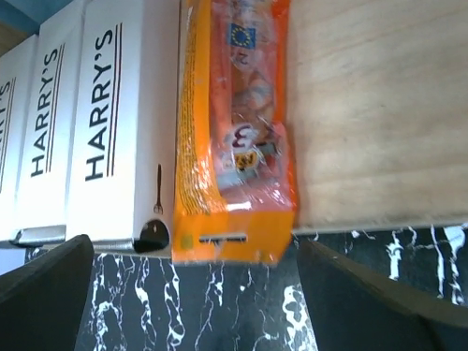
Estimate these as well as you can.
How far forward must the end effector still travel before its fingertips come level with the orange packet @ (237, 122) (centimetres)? 5.7 centimetres
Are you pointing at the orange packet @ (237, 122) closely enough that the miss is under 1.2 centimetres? no
